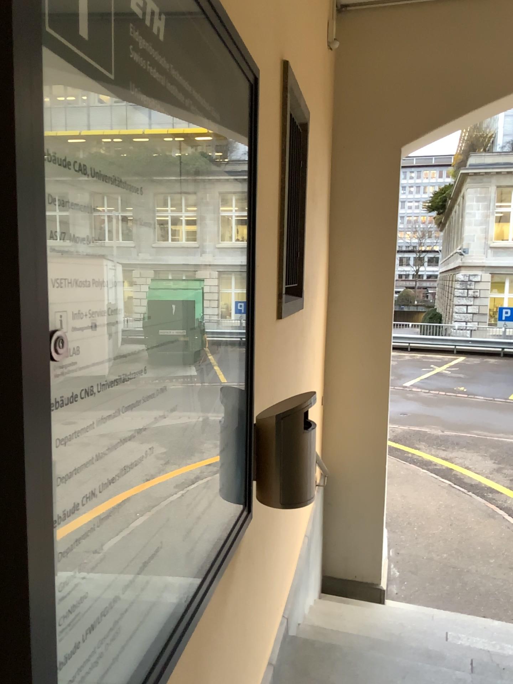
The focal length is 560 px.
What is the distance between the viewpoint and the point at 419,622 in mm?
3209

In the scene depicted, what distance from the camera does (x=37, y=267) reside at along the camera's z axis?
50 centimetres

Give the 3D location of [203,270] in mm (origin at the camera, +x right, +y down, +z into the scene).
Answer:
(-101, -125, 1090)

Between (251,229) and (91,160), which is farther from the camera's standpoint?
(251,229)

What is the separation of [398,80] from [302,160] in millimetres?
1689

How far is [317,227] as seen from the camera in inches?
110

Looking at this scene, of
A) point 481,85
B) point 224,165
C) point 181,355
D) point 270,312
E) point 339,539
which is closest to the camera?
point 181,355

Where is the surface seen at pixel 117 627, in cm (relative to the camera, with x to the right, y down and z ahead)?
(-19, 40, 77)

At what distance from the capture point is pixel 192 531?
1075 mm

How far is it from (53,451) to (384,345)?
3.61 meters

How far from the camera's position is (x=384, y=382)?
407 centimetres

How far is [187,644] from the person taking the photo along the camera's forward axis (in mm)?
1155

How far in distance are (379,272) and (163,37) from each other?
3.22 m

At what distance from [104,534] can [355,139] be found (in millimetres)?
3676

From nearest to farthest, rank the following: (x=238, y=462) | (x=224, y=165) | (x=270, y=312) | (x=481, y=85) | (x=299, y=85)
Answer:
(x=224, y=165)
(x=238, y=462)
(x=270, y=312)
(x=299, y=85)
(x=481, y=85)

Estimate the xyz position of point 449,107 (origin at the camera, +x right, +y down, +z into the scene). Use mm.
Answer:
(1264, -1488, 3691)

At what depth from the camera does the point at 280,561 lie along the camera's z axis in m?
2.23

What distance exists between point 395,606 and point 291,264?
275 cm

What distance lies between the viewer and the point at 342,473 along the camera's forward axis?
162 inches

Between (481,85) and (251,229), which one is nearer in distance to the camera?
(251,229)

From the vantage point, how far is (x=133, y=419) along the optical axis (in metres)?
0.80

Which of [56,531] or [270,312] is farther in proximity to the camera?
[270,312]

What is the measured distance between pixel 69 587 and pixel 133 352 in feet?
1.00
